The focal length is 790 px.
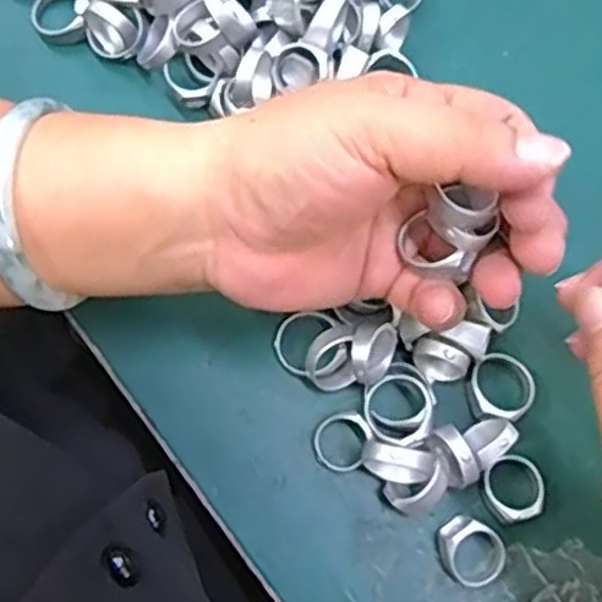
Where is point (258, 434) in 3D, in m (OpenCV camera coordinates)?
(-0.016, 0.050, 0.304)

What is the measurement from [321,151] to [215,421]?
0.437 ft

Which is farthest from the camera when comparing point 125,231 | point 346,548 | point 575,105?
point 575,105

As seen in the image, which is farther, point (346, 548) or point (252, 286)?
point (346, 548)

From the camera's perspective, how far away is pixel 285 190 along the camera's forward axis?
21.3cm

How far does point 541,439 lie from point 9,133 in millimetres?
221

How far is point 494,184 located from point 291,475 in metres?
0.142

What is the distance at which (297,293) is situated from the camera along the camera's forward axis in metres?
0.248

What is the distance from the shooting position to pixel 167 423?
30.2 centimetres

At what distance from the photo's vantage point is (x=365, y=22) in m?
0.322

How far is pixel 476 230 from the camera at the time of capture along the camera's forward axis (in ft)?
0.803

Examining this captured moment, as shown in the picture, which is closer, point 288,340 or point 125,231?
point 125,231

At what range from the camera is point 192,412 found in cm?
30.4

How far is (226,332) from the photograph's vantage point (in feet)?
1.031

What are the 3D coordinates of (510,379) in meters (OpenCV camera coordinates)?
(0.081, 0.030, 0.313)

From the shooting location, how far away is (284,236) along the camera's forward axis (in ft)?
0.746

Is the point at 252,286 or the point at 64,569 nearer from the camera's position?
the point at 64,569

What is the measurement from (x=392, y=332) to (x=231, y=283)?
83mm

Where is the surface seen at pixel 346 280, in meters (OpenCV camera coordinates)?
(0.015, -0.007, 0.259)

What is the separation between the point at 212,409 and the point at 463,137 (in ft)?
0.494

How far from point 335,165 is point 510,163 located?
46 millimetres

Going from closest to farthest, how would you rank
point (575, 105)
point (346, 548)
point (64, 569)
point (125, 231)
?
point (64, 569) → point (125, 231) → point (346, 548) → point (575, 105)

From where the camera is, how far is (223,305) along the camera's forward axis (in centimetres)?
31.7
